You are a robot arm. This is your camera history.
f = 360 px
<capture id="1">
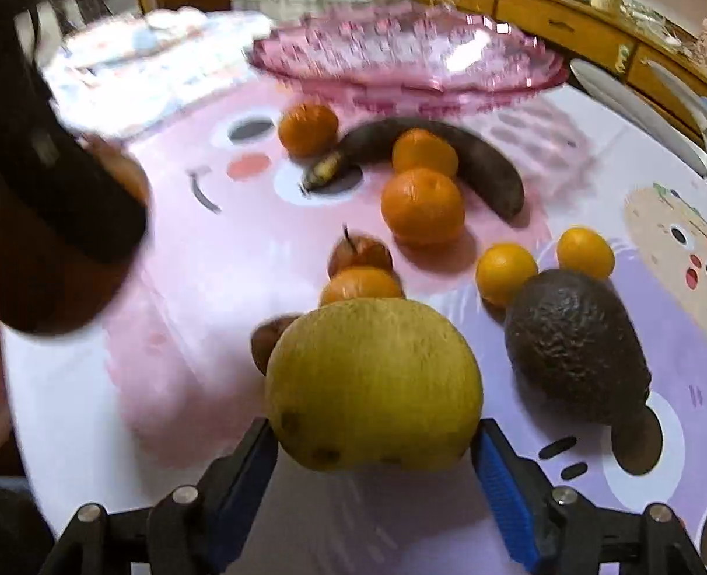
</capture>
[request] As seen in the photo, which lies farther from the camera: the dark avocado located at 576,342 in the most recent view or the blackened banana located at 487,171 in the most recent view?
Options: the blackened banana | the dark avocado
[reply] the blackened banana
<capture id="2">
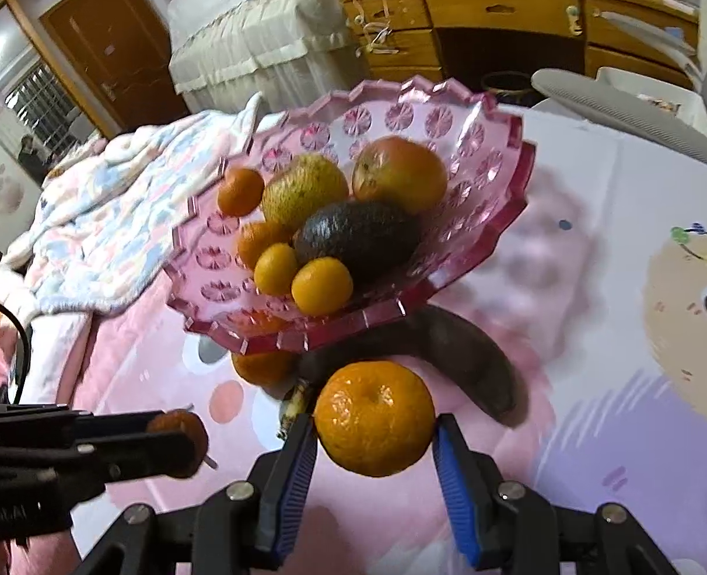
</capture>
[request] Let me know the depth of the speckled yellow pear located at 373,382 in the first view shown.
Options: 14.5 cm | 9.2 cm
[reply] 9.2 cm
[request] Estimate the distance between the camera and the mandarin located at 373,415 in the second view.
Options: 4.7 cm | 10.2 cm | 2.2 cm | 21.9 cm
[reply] 10.2 cm
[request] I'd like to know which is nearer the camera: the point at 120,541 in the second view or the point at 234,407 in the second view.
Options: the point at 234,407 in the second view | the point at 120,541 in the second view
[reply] the point at 120,541 in the second view
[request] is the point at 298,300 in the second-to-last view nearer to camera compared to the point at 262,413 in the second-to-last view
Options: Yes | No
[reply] No
